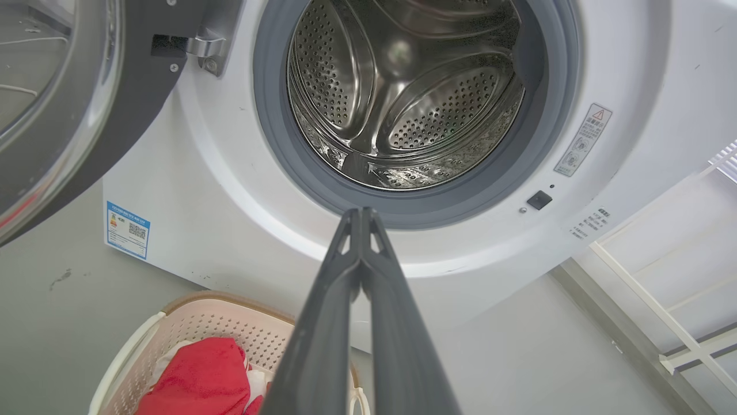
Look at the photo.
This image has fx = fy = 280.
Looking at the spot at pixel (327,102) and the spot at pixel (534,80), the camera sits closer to the spot at pixel (534,80).
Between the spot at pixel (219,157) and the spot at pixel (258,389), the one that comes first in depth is the spot at pixel (219,157).
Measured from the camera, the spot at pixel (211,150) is 35.8 cm away.
